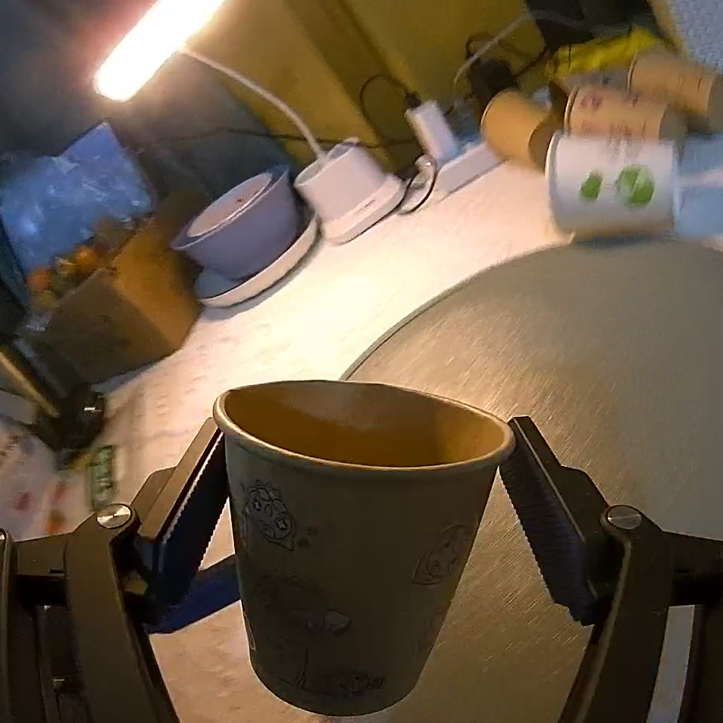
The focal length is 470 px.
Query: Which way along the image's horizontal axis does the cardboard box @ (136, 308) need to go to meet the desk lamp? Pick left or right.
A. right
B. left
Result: A
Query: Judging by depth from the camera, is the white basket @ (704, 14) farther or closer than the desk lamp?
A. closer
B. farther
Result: A
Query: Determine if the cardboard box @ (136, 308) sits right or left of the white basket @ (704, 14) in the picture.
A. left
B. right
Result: A
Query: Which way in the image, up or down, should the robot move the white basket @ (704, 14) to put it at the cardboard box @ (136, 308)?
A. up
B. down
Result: B
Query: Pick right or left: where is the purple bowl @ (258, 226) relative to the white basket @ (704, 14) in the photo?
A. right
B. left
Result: B
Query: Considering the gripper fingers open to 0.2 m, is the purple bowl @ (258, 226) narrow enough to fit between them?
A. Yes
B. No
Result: A
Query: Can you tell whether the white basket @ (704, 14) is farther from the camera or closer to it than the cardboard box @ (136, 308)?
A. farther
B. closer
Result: B
